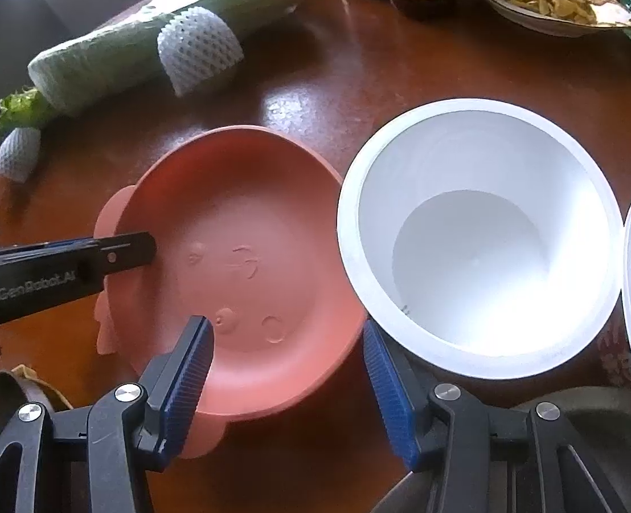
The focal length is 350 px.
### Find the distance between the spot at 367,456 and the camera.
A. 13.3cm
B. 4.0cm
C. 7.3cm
A

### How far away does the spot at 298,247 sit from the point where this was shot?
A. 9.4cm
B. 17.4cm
B

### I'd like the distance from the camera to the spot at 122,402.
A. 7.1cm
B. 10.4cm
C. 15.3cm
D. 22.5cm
A

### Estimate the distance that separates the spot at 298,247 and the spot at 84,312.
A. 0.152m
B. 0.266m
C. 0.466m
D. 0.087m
A

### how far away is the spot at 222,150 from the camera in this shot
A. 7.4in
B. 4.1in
A

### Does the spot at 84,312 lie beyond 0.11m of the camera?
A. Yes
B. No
A

